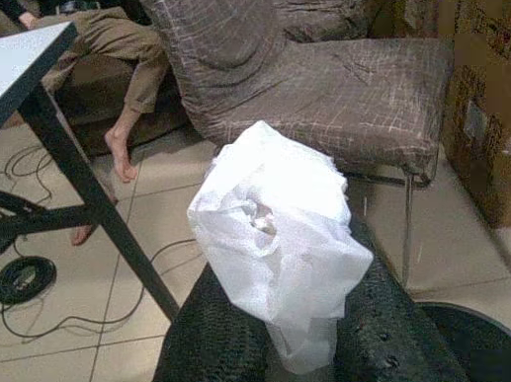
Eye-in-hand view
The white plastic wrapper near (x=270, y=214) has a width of 2.5 cm.
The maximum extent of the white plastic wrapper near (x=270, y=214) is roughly 3.8 cm.
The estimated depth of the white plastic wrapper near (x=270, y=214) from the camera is 6.7 cm.
